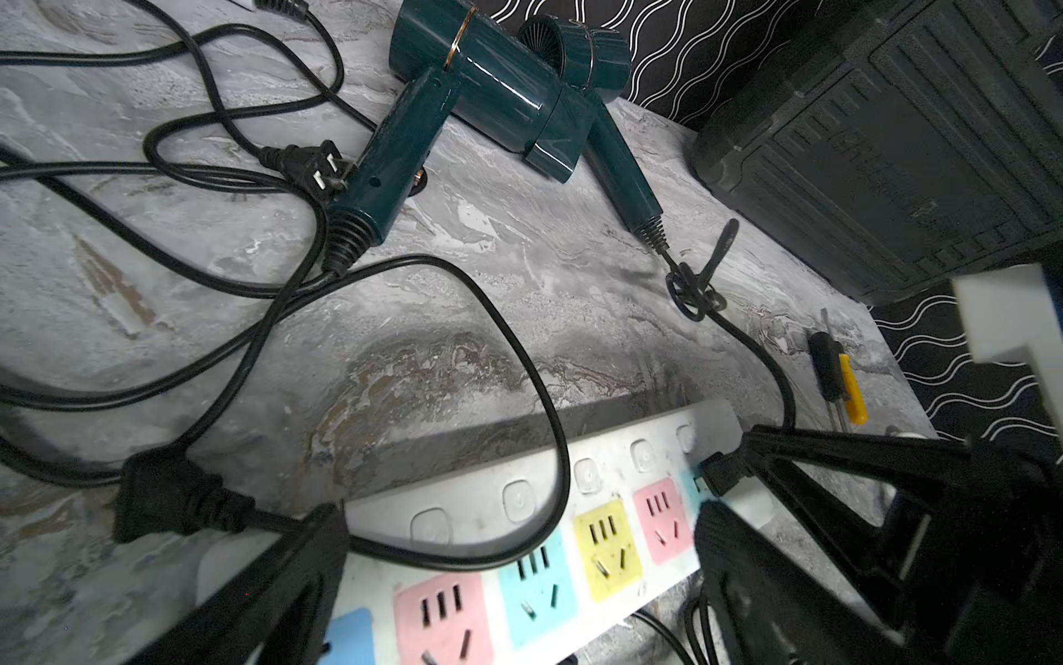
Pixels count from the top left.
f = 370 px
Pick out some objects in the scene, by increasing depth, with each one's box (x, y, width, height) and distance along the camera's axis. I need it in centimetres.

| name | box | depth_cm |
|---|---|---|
| black power plug | [113, 448, 143, 95] | 12.6 |
| white power strip | [198, 400, 575, 265] | 18.8 |
| black power plug | [260, 140, 91, 64] | 19.1 |
| black power plug | [698, 451, 54, 46] | 21.9 |
| dark green hair dryer | [323, 0, 345, 274] | 27.7 |
| black plastic case | [689, 0, 374, 304] | 37.5 |
| yellow screwdriver | [839, 354, 29, 71] | 38.9 |
| black screwdriver | [808, 309, 41, 124] | 41.2 |

